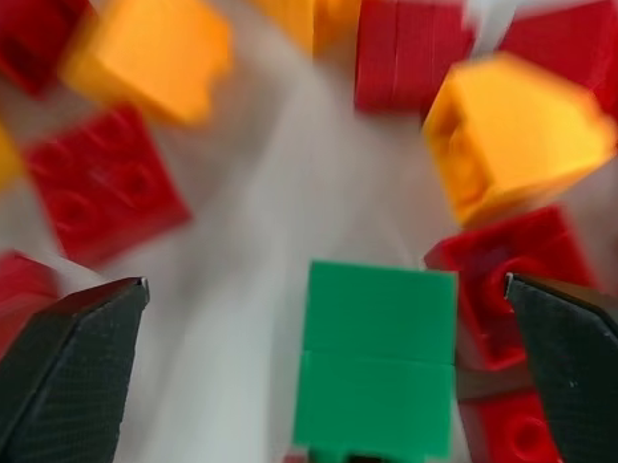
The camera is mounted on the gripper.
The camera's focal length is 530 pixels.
- Does the seemingly half-buried green block measure wider than 0.05 m across? Reply YES or NO.
- NO
